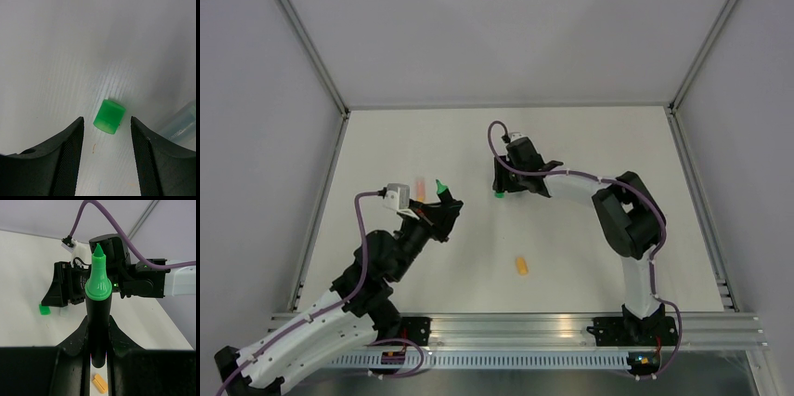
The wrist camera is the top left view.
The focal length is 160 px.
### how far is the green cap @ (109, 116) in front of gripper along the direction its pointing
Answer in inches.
Something like 0.5 in.

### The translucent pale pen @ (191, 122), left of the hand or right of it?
From what I can see, right.

